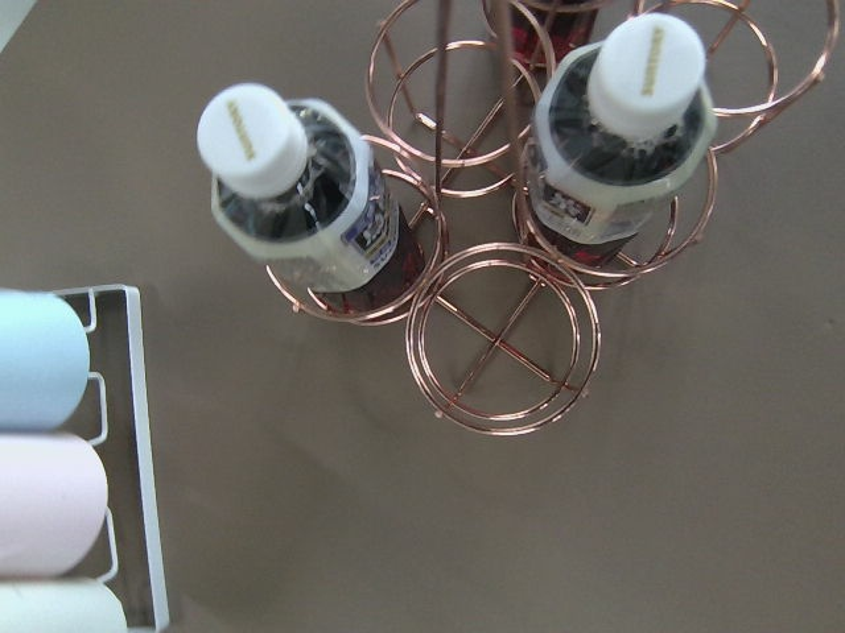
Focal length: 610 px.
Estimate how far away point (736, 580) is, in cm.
36.0
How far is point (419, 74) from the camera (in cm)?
39.3
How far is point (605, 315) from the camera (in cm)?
37.6
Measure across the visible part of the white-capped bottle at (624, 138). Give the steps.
Actual span ≈ 6.4 cm
Opposite edges: (557, 71), (676, 190)
Span in the image = √((676 - 557)² + (190 - 71)²) = 168 px
